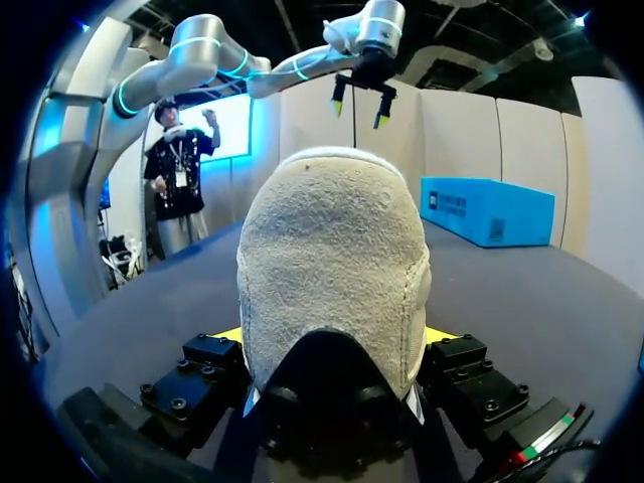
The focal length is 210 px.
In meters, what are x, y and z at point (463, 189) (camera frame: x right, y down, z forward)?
(0.298, -0.135, 0.417)

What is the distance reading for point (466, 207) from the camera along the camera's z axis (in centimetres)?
41.3

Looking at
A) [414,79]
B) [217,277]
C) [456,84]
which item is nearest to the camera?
[217,277]

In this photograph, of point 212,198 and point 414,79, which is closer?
point 212,198

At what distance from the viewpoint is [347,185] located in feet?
0.179

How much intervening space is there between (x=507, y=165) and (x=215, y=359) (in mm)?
2321

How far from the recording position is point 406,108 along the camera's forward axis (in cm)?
154.1

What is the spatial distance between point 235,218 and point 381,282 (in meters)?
2.111

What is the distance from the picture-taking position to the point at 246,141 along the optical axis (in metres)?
1.662

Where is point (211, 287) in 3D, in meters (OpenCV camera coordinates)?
(-0.157, 0.050, 0.232)

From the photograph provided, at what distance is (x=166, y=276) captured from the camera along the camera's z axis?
25.3 centimetres

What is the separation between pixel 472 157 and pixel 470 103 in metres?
0.575

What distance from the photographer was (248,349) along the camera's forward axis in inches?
2.44

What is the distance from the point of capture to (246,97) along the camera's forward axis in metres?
1.515

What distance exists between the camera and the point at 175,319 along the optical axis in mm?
161

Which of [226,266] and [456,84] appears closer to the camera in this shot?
[226,266]

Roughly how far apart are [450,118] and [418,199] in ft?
2.954

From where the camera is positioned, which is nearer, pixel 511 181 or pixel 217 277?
pixel 217 277

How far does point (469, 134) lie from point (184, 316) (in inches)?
88.38

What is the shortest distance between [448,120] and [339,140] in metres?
1.086

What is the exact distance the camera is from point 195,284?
0.777 feet

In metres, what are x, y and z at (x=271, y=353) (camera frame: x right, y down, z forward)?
(-0.020, 0.033, 0.058)

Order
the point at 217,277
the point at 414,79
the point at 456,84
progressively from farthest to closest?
the point at 414,79, the point at 456,84, the point at 217,277
